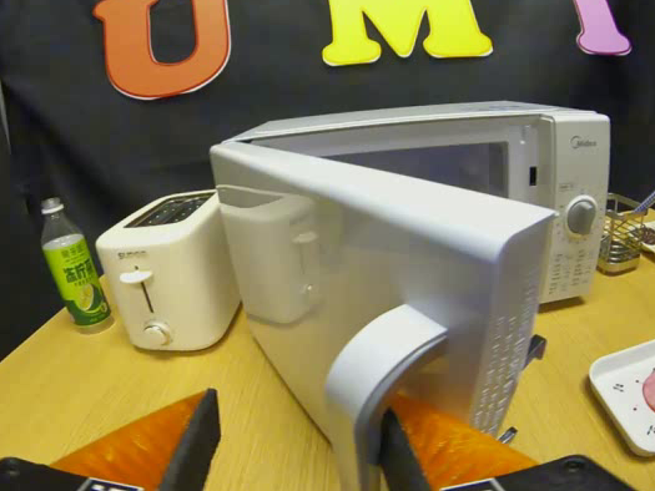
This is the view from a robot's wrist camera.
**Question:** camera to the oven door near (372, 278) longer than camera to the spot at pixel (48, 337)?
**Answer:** No

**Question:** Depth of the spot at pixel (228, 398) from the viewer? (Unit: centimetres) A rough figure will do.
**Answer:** 35 cm

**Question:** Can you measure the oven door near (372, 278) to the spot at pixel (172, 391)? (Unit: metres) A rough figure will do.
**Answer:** 0.30 m

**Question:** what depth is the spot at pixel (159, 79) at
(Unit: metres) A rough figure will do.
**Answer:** 0.65 m

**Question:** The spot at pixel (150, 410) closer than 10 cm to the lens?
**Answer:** No

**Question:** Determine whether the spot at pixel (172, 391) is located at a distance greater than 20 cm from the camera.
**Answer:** Yes

